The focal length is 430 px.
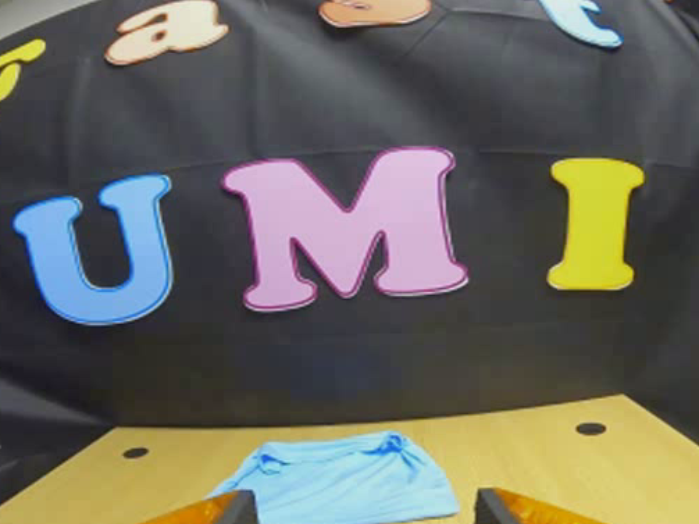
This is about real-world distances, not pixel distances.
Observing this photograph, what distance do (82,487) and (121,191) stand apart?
66.6 centimetres

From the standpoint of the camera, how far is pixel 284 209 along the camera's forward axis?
66.1cm

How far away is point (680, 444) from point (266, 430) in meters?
0.832

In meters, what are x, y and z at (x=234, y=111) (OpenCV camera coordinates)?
(-0.180, -0.283, 0.612)

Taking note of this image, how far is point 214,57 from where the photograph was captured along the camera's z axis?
587 millimetres

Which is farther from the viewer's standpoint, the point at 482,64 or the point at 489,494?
the point at 482,64

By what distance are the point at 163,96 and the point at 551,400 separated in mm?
994

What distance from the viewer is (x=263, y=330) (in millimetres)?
729

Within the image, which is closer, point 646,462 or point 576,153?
point 646,462

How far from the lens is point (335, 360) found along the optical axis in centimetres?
74.5

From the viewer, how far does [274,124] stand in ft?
2.032

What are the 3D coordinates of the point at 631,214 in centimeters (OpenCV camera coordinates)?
(51.3, -13.2, 63.9)

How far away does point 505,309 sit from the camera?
708 millimetres

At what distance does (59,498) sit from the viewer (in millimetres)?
551

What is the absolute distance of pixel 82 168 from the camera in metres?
0.639

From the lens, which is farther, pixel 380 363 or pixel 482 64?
pixel 380 363

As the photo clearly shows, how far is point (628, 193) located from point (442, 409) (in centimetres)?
60.6

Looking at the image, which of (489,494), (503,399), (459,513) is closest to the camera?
(489,494)

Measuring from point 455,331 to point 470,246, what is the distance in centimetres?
17.6

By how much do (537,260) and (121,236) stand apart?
0.730m

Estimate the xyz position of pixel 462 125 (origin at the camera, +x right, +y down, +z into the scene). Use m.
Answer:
(0.172, -0.254, 0.616)

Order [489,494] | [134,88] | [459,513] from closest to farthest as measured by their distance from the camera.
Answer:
[489,494] < [459,513] < [134,88]

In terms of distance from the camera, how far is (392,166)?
0.639 meters
